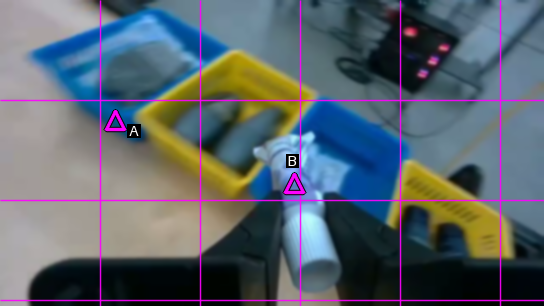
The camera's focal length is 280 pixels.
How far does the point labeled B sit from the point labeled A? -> 214 mm
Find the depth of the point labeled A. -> 249 mm
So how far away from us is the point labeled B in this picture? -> 104 mm
